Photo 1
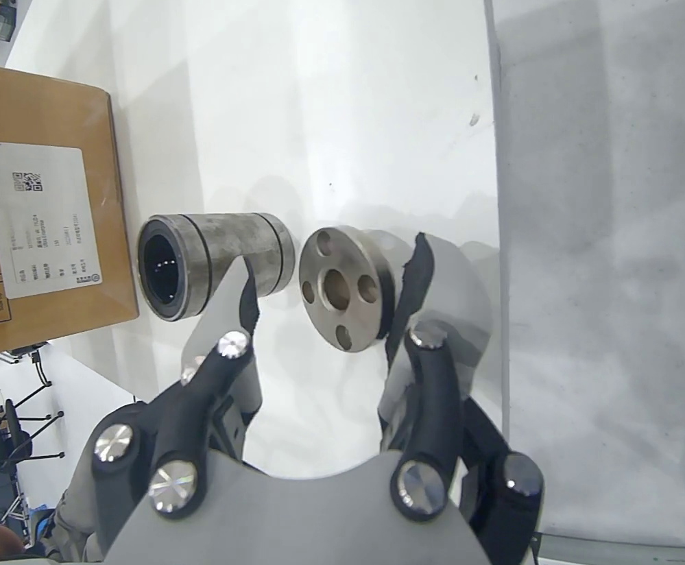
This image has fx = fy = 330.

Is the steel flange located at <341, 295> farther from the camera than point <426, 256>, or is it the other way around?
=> The steel flange located at <341, 295>, it's more distant.
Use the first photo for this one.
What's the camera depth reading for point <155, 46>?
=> About 23.7 cm from the camera.
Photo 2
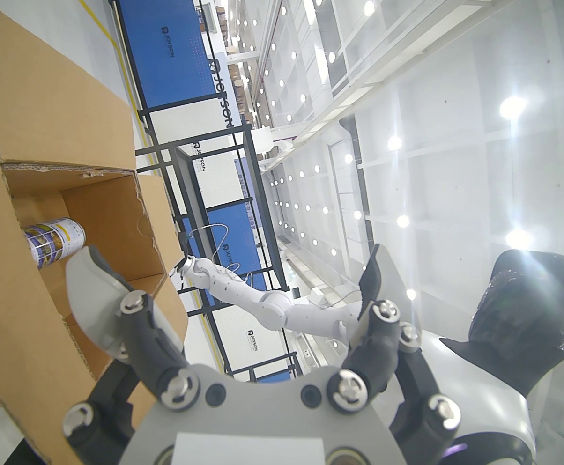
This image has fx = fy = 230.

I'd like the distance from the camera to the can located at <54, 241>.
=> It's about 28.5 cm away.
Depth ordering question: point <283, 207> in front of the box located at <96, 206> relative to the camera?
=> no
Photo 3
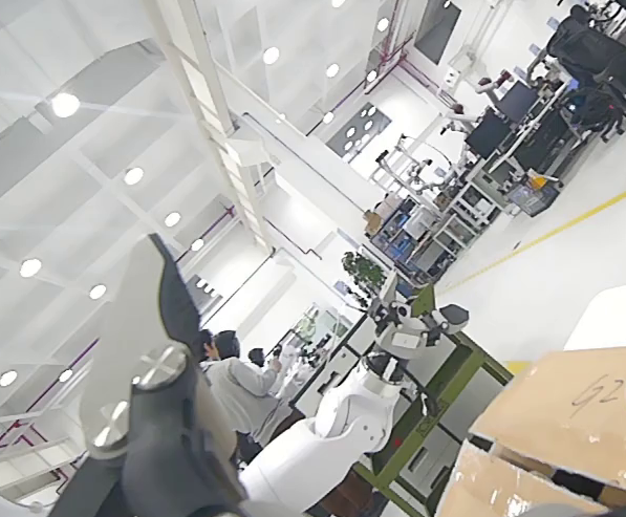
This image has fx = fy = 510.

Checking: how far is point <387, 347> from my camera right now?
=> 72.1 cm or so.
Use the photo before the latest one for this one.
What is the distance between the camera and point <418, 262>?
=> That's 474.2 cm.
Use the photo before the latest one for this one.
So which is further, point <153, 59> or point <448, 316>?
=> The farther one is point <448, 316>.
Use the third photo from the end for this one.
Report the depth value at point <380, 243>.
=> Its depth is about 15.9 cm.
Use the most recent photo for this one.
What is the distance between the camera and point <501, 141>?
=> Point <501, 141> sits about 514.4 cm away.
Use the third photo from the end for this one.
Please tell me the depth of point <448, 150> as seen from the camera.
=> It's roughly 13.5 cm from the lens.
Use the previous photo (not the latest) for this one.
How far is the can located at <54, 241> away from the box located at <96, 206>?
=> roughly 16.2 cm
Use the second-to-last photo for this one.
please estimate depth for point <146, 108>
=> About 261.6 cm.
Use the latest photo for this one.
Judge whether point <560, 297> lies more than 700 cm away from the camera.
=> no
